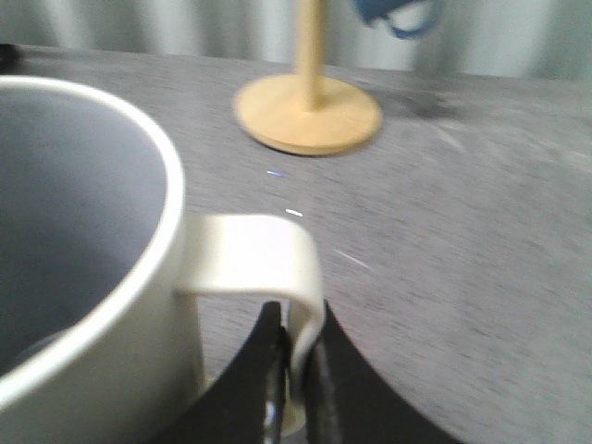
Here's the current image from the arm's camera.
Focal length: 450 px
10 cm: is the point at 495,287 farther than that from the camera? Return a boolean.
true
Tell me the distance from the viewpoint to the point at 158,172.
about 9.3 cm
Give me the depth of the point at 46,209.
about 11.9 cm
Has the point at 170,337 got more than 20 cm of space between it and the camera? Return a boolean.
false
